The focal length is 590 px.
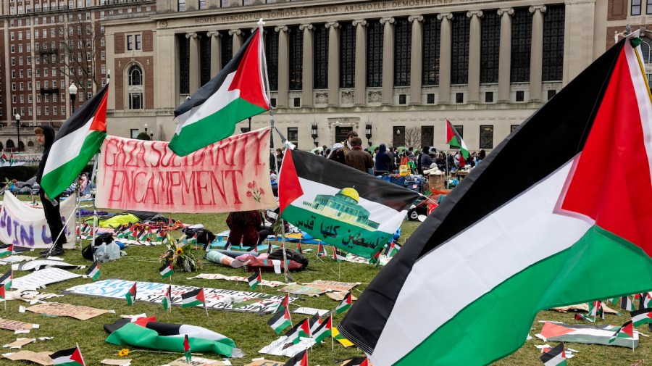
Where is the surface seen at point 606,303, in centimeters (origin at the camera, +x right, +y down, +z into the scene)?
(412, 176, 870)

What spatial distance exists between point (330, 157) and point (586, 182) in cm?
1041

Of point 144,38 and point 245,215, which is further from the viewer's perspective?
point 144,38

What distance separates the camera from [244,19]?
64.4 meters

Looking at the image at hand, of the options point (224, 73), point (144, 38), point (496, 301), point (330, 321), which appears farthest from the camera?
point (144, 38)

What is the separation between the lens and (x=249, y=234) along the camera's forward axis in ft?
42.2

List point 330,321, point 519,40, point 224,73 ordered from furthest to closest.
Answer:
1. point 519,40
2. point 224,73
3. point 330,321

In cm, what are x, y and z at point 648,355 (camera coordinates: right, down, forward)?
(350, 187, 644)

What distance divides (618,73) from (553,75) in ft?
184

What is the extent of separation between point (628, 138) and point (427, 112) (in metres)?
56.3

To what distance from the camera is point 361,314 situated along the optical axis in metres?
3.43

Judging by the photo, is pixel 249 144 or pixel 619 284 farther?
pixel 249 144

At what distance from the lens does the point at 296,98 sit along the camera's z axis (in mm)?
65062

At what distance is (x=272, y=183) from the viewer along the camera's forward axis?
20406 mm

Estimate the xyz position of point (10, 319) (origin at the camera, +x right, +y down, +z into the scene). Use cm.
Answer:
(-415, 180, 780)

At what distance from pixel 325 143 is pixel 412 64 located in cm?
1191

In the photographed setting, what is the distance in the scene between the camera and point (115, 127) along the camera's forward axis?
73500 millimetres

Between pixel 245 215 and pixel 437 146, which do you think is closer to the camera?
pixel 245 215

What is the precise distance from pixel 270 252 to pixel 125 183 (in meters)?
3.36

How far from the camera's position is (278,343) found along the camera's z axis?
6824 mm

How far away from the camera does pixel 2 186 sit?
2873 cm

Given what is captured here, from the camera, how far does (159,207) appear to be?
473 inches

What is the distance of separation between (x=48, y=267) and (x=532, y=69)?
51.5 m
